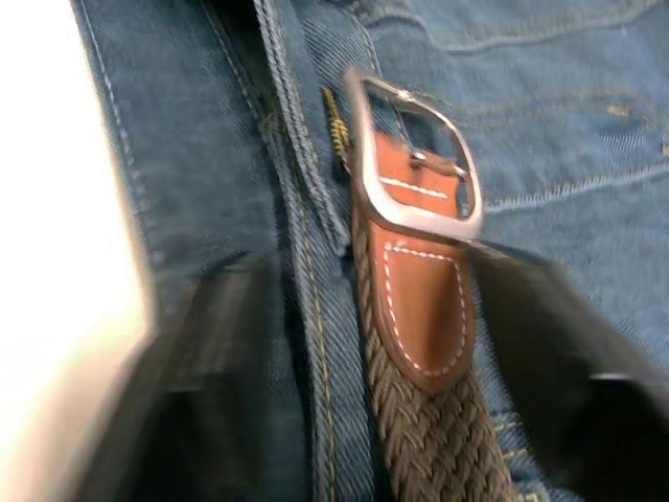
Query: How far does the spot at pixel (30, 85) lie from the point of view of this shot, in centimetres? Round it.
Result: 11 cm
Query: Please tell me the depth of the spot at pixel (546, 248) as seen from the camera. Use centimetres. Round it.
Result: 13 cm
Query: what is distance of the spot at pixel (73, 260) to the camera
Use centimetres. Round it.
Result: 9 cm
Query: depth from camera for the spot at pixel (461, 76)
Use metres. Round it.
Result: 0.15 m
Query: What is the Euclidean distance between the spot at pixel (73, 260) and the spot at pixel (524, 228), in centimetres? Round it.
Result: 12 cm
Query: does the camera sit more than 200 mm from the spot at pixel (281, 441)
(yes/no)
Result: no
